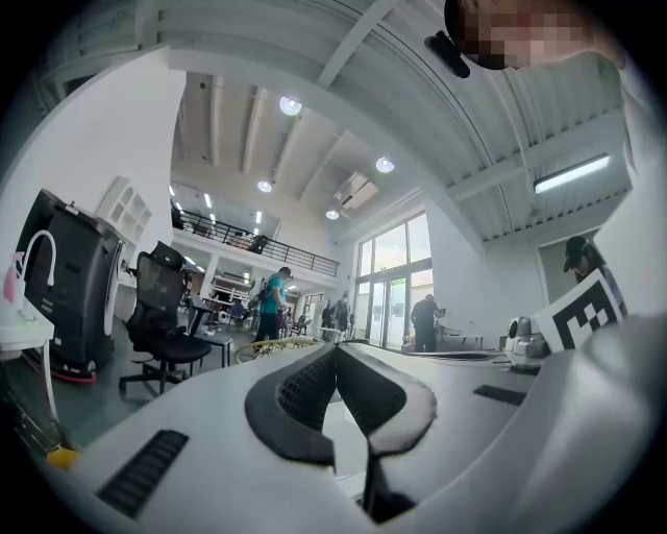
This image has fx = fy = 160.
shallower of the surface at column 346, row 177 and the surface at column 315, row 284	the surface at column 346, row 177
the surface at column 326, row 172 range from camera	4.89 meters
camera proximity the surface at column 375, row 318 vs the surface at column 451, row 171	the surface at column 451, row 171
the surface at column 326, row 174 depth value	4.96 meters
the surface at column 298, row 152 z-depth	4.36 meters
